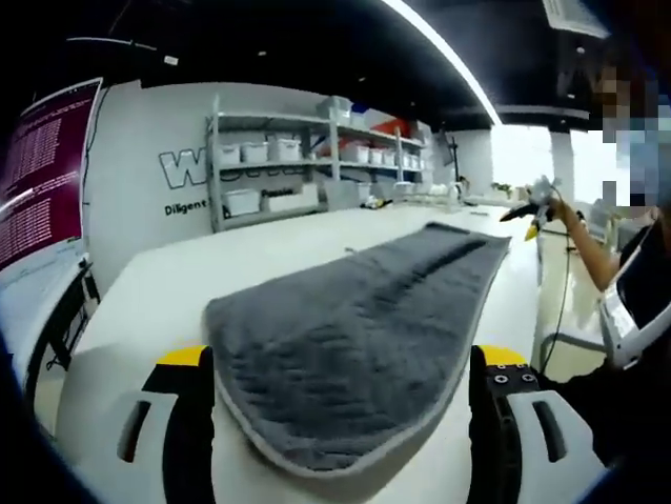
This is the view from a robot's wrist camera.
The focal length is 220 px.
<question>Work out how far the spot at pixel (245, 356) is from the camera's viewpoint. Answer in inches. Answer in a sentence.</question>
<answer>The spot at pixel (245, 356) sits 7.7 in from the camera.</answer>
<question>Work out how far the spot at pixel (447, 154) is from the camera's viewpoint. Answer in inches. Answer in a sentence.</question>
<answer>The spot at pixel (447, 154) sits 79.7 in from the camera.</answer>
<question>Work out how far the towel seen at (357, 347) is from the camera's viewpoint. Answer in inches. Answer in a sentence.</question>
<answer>The towel seen at (357, 347) sits 8.2 in from the camera.</answer>
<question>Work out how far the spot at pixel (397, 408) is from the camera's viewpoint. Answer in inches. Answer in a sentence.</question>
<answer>The spot at pixel (397, 408) sits 5.1 in from the camera.</answer>
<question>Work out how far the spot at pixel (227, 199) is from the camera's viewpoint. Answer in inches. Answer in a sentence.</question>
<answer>The spot at pixel (227, 199) sits 85.0 in from the camera.</answer>
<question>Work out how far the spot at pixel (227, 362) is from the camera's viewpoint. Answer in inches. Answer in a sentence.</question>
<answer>The spot at pixel (227, 362) sits 7.2 in from the camera.</answer>
